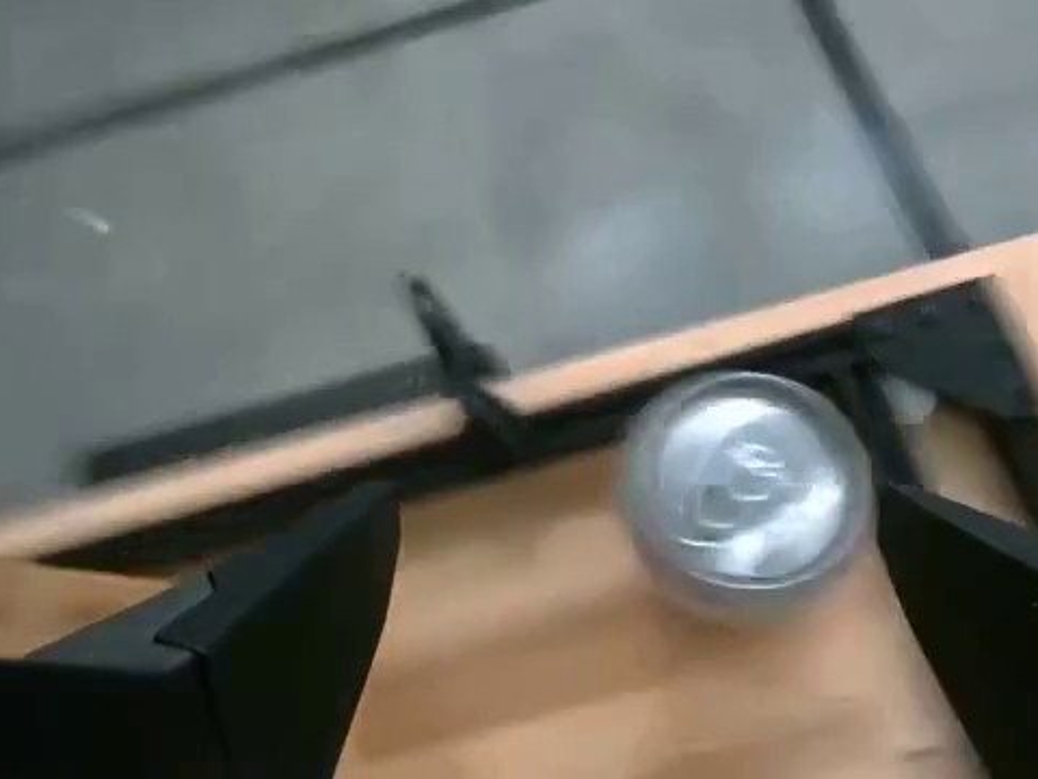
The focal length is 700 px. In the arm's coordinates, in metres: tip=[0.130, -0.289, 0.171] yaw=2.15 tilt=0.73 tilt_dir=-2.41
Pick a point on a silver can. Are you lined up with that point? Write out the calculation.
Silver can: at (747, 509)
Going straight down, the gripper lands at: (671, 561)
Gap right in the picture ≈ 0.020 m
Gap up in the picture ≈ 0.012 m
Picture right, in the arm's axes = (cos(yaw), sin(yaw)) = (cos(2.15), sin(2.15)) = (-0.547, 0.837)
Picture up, in the arm's axes = (-sin(yaw), cos(yaw)) = (-0.837, -0.547)
Move = gap right × picture right + gap up × picture up = 0.020 × (-0.547, 0.837) + 0.012 × (-0.837, -0.547) = (-0.021, 0.010) m
Target = tip + move = (0.130, -0.289) + (-0.021, 0.010) = (0.109, -0.279) m
Length of the move = √((-0.021)² + 0.010²) = 0.023 m
Lined up (within 0.02 m)? 0.023 ≥ 0.02, so no
